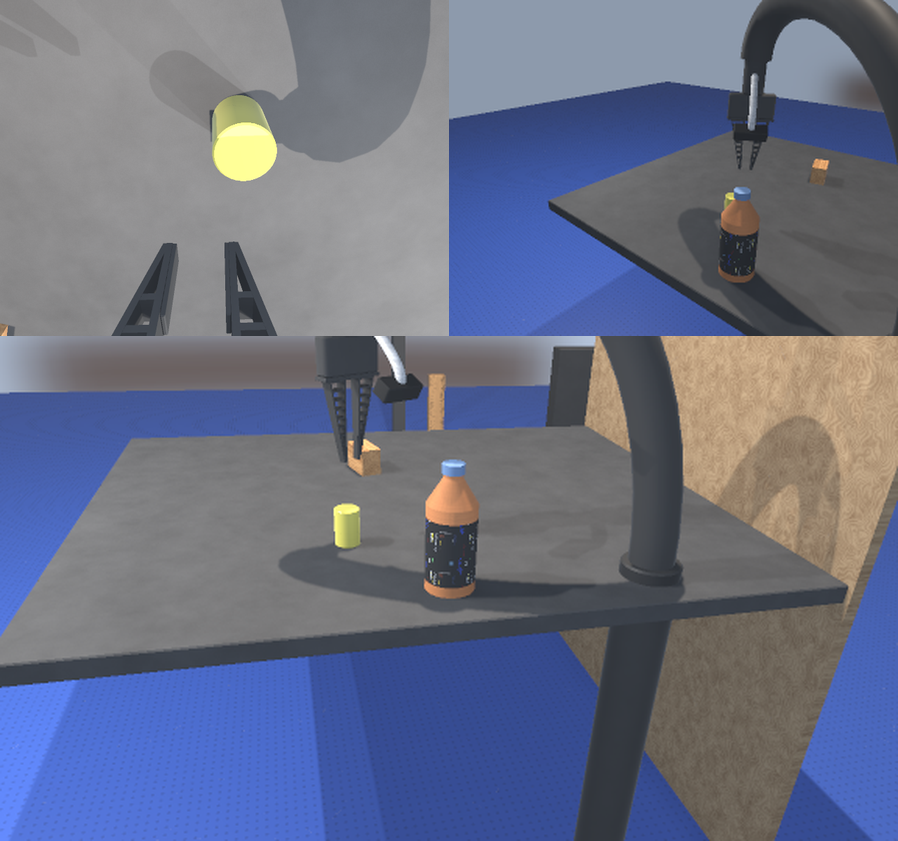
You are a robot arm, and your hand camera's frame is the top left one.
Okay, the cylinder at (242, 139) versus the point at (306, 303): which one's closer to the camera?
the cylinder at (242, 139)
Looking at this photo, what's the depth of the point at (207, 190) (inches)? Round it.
approximately 11 in
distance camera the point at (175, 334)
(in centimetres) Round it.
approximately 37 cm
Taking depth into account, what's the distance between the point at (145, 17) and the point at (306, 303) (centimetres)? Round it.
approximately 31 cm
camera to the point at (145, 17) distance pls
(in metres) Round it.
approximately 0.21 m
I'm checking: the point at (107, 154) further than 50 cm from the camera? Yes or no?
no
